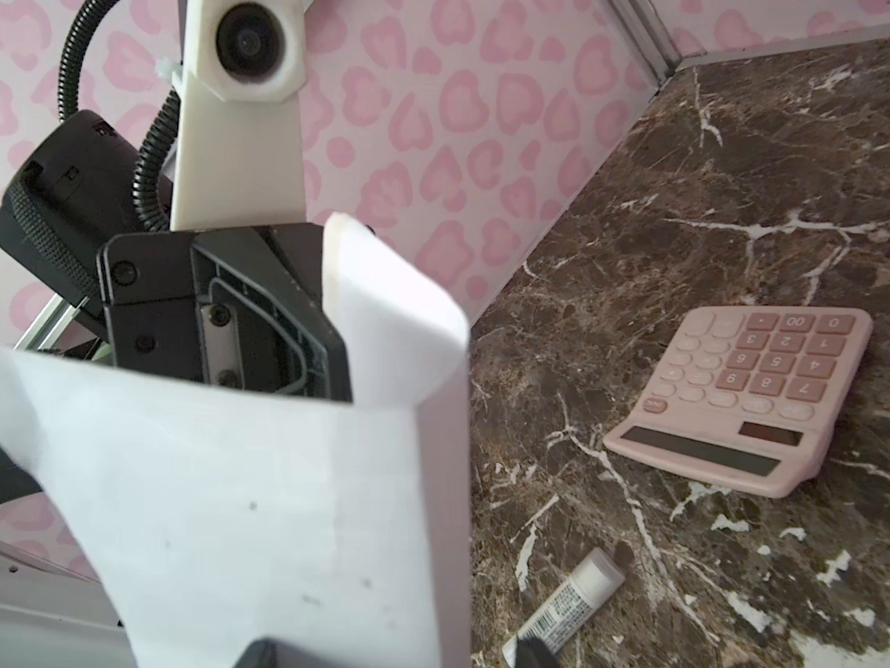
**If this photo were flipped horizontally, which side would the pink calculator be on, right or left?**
left

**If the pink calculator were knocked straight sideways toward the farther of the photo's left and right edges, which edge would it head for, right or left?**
left

